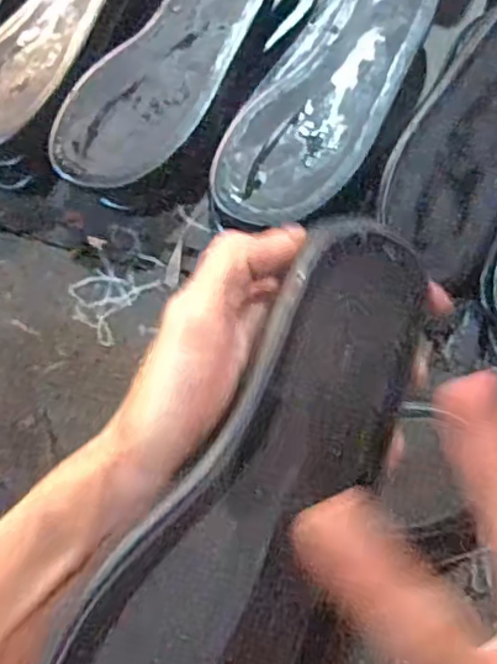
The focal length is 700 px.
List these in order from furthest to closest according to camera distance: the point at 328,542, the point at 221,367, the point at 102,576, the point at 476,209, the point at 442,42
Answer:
the point at 442,42 → the point at 476,209 → the point at 221,367 → the point at 102,576 → the point at 328,542

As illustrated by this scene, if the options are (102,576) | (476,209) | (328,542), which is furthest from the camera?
(476,209)

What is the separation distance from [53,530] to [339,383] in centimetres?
12.1

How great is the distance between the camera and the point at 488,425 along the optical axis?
22.7cm

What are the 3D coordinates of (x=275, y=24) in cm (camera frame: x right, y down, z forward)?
(2.3, -25.7, 56.4)

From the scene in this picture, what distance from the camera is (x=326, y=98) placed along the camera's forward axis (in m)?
0.510

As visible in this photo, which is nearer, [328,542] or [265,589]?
[328,542]

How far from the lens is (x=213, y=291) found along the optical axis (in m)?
0.267

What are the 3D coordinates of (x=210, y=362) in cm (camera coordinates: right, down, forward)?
(-1.4, 1.1, 26.0)

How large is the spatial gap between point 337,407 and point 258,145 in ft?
0.945

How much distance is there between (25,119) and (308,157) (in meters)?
0.222

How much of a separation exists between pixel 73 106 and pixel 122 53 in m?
0.055

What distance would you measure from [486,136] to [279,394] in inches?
13.63

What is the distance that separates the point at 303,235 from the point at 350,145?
0.807 ft

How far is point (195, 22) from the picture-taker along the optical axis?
52.6 centimetres

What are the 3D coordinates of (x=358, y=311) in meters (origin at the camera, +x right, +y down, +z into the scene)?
(0.045, -0.009, 0.284)

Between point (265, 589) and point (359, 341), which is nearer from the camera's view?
point (265, 589)

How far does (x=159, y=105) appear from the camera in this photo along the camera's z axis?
517 millimetres

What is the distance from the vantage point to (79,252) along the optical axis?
0.611 meters

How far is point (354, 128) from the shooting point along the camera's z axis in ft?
1.658

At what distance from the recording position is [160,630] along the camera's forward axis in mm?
240

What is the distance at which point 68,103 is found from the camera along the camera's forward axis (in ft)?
1.701
